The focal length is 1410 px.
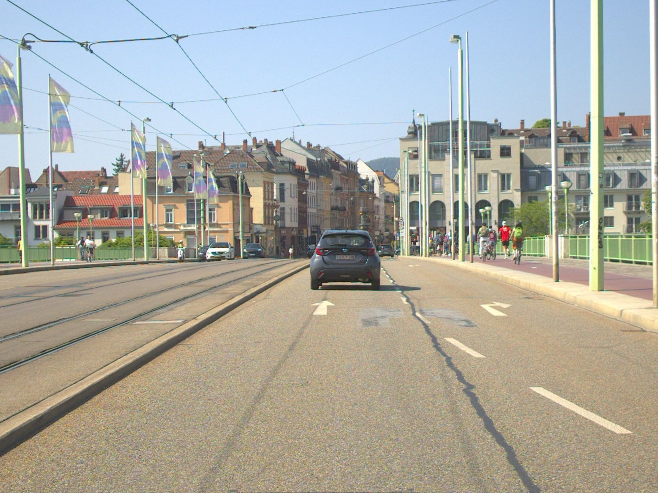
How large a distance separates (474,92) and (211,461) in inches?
2321

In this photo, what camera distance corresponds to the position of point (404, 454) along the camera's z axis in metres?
9.45

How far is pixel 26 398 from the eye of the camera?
465 inches

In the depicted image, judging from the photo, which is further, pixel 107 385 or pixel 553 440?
pixel 107 385

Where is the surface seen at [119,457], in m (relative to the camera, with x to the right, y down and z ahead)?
(-1.38, 1.38, 9.27)

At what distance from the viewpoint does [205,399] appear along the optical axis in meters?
12.4

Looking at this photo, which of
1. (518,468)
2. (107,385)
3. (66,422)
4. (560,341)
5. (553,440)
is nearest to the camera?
(518,468)

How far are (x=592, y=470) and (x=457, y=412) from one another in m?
2.90

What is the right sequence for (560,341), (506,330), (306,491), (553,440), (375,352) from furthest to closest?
1. (506,330)
2. (560,341)
3. (375,352)
4. (553,440)
5. (306,491)

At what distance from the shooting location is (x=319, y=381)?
14.0 m

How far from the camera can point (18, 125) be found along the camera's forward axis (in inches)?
2437

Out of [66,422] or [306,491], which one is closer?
[306,491]

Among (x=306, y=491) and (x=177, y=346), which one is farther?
(x=177, y=346)

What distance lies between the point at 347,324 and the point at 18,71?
142 ft

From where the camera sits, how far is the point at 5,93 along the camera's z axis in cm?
6180

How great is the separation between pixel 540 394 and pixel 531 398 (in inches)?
15.7

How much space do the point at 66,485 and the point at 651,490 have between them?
3433 millimetres

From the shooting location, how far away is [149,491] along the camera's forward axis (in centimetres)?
814

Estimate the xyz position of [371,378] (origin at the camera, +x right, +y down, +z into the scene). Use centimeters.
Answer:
(43, 132, 1420)

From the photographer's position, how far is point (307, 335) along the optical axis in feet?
64.2

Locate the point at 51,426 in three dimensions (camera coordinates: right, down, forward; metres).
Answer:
(-2.06, 1.32, 10.43)

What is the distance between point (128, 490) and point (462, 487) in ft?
6.40

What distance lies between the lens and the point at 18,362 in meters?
14.9
